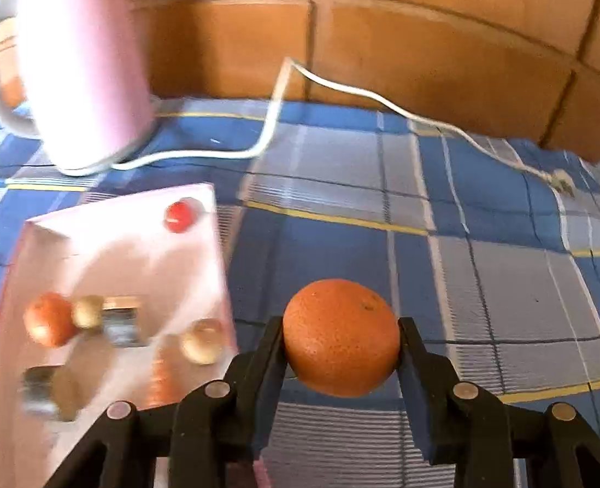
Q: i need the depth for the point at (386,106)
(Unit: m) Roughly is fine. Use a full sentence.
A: The point at (386,106) appears at a camera distance of 0.42 m.
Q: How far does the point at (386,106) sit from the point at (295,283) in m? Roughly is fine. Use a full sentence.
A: The point at (295,283) and the point at (386,106) are 0.30 m apart.
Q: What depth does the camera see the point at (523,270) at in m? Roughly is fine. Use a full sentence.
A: Judging by eye, the point at (523,270) is 0.26 m from the camera.
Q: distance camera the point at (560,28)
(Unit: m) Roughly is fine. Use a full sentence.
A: In camera coordinates, the point at (560,28) has a depth of 0.29 m.
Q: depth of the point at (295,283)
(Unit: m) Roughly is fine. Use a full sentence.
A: The distance between the lens and the point at (295,283) is 0.25 m.
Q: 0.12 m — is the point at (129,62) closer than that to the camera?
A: no
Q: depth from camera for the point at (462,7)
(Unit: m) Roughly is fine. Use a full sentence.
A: The range from the camera to the point at (462,7) is 0.31 m.
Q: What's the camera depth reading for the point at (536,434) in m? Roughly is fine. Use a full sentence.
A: Seen from the camera, the point at (536,434) lies at a depth of 0.06 m.
